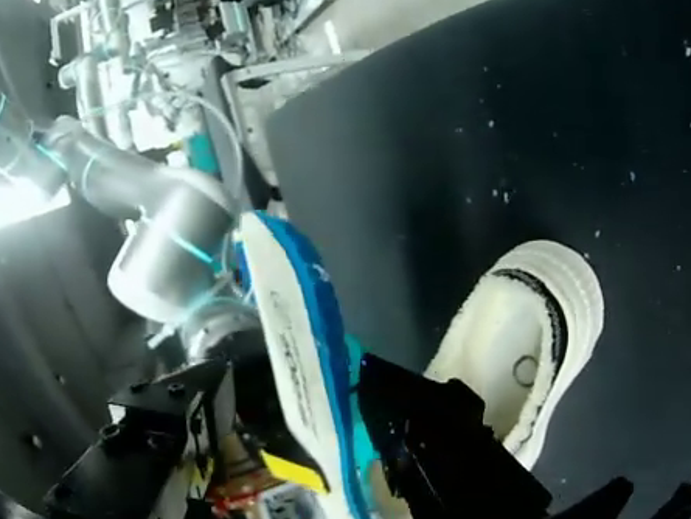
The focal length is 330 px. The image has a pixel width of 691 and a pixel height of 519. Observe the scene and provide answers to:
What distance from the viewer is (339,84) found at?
0.301m

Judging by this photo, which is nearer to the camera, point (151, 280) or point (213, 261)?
point (151, 280)

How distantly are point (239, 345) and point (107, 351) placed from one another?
14.817ft

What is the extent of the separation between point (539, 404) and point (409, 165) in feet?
0.649

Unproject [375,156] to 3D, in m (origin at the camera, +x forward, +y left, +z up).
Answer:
(0.298, -0.029, 0.096)

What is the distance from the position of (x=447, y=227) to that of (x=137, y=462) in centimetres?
23.5

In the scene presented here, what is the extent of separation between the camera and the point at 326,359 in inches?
3.06

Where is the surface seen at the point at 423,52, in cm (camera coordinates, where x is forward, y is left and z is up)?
(18.5, -5.8, 13.7)

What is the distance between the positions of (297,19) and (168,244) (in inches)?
76.38

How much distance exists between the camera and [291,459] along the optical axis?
5.74 inches

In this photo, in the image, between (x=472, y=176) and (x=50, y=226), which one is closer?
(x=472, y=176)

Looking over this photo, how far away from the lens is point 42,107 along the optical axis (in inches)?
98.08

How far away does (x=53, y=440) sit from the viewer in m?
1.902

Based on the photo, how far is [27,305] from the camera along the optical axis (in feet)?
6.811

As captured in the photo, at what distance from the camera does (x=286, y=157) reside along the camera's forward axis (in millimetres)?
563

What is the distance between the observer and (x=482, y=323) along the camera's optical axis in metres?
0.173

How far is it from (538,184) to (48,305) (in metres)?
4.015

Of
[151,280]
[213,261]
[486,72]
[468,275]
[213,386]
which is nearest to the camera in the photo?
[213,386]

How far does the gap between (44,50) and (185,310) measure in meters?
4.879

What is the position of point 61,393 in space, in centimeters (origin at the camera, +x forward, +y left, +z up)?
(227.7, 290.8, -151.3)

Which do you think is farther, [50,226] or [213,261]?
[50,226]

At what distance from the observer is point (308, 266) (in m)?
0.075

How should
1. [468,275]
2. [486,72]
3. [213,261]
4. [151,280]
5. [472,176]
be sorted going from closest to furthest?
[486,72] → [472,176] → [468,275] → [151,280] → [213,261]
